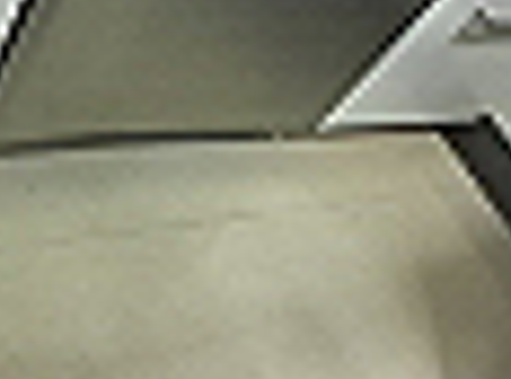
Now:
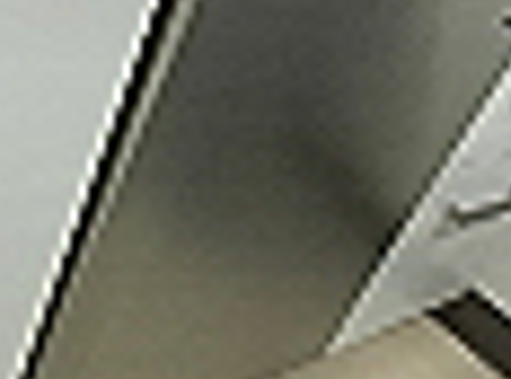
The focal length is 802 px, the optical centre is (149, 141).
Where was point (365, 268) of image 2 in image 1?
[374, 50]
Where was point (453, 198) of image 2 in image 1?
[484, 1]
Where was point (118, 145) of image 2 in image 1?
out of view
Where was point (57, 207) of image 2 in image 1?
out of view
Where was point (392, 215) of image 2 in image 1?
out of view
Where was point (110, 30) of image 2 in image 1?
out of view
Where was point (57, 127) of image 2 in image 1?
out of view
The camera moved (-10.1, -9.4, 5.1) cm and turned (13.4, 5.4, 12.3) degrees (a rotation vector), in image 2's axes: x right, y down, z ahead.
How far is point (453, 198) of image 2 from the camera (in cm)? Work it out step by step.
Same point in image 1: (484, 1)
Lens distortion: small
Corrected for the turn = (484, 1) rotated by (-13.4, -5.4, -12.3) degrees = (377, 134)
Parallax in x = 377 - 453 = -76 px
Pixels from centre = 377 - 149 = 228 px
Depth = (focal length * move right - pixels from centre * move ahead) / parallax = (802 * (-10.1) - 228 * 5.1) / (-76) = (-8100.2 - 1162.8) / (-76) = -9263 / (-76) = 121.9 cm
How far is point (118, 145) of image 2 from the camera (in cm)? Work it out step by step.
Same point in image 1: out of view, so can't triangulate
Depth by eye: about 62.6 cm
